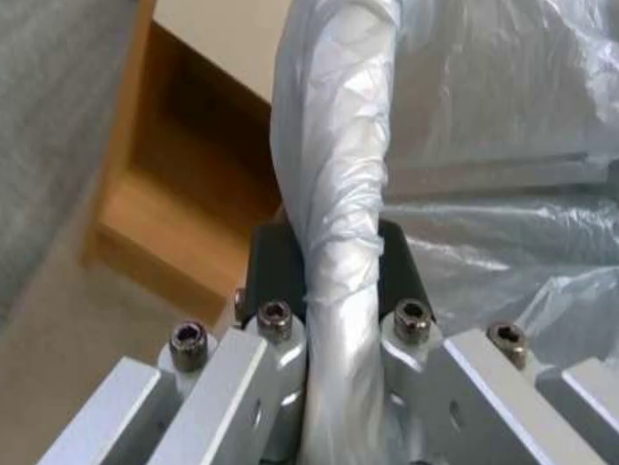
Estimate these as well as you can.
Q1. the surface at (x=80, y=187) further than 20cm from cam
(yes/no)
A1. yes

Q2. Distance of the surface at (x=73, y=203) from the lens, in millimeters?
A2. Roughly 537mm.

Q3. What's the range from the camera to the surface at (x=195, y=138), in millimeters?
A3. I'd say 618mm.

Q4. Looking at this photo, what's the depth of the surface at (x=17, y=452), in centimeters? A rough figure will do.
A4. The depth is 39cm.

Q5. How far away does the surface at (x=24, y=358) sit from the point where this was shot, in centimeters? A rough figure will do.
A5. It's roughly 42cm from the lens.

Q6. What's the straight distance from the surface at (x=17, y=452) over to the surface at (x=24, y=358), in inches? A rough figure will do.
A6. 3in or so.

